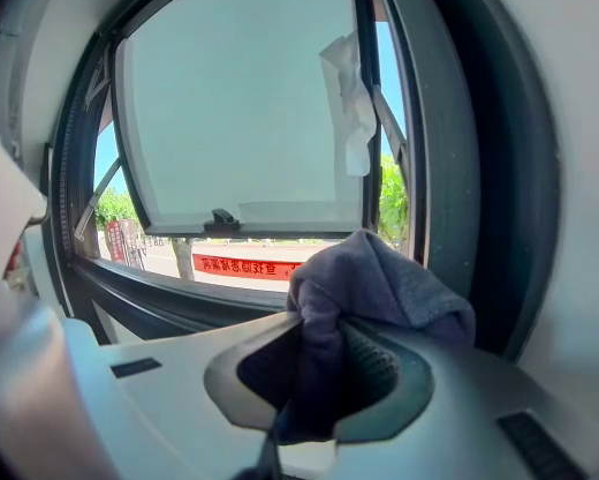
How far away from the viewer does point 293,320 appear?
9.2 cm

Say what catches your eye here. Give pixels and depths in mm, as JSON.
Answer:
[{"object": "cloth", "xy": [376, 284], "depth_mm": 85}]

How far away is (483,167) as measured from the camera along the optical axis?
0.048m

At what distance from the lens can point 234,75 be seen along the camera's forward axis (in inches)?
11.78

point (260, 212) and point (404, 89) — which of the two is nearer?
point (404, 89)

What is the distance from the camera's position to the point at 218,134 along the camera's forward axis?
1.244 ft

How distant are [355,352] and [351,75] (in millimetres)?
340

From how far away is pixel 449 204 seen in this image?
0.058 m

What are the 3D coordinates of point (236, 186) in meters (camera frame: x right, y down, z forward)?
(-0.166, -0.137, 0.437)

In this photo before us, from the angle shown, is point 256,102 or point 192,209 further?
point 192,209

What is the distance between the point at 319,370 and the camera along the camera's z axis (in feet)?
0.308

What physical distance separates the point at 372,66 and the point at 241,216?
18.29 inches

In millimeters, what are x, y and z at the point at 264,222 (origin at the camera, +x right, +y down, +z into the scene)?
(-95, -47, 466)

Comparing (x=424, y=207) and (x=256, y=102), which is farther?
(x=256, y=102)

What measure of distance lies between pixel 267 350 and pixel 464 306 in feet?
0.315

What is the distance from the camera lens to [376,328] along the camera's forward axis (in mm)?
75

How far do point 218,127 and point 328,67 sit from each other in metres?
0.291

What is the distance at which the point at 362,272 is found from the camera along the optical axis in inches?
3.52
